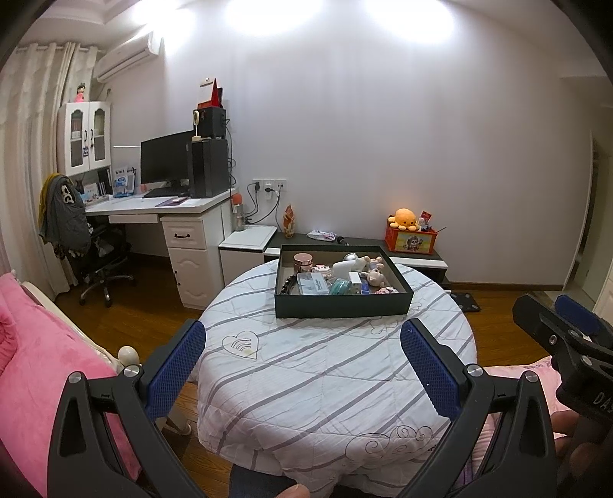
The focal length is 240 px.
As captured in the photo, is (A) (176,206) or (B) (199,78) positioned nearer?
(A) (176,206)

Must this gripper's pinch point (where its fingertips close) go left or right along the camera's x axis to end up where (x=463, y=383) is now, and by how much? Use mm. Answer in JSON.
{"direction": "right", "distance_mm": 57}

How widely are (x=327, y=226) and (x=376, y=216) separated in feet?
1.199

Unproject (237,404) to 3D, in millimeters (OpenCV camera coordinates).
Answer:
(-89, 213, 272)

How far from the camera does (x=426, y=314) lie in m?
0.444

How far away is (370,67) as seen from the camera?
47.05 inches

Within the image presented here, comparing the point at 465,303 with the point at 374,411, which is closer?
the point at 374,411

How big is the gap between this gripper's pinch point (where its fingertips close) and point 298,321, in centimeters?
32.4

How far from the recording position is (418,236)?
1412 mm

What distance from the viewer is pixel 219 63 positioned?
127.8cm

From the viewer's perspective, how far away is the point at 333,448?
0.218 metres

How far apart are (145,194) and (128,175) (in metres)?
0.359

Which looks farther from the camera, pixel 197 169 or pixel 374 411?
pixel 197 169

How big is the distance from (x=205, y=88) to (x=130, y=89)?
1121 mm

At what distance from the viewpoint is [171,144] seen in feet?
4.630

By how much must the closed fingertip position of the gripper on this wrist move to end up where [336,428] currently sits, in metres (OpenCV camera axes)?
(0.047, 0.192, 0.108)

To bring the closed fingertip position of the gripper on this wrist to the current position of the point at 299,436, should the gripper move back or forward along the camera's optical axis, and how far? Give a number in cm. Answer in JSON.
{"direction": "forward", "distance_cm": 10.3}

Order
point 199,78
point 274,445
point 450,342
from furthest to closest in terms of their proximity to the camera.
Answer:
1. point 199,78
2. point 450,342
3. point 274,445

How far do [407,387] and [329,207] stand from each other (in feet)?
4.759

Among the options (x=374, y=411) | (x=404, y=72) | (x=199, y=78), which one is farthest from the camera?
(x=199, y=78)

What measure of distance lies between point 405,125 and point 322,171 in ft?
2.232

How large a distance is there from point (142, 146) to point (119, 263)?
1004 mm

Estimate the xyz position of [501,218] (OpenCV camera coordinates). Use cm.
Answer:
(169.9, -28.7, 144.4)

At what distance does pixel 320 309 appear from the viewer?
43.9 centimetres

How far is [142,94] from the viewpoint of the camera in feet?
4.575

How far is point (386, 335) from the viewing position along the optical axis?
15.67 inches

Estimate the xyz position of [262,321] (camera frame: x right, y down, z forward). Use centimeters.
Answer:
(-7.3, 13.2, 43.3)
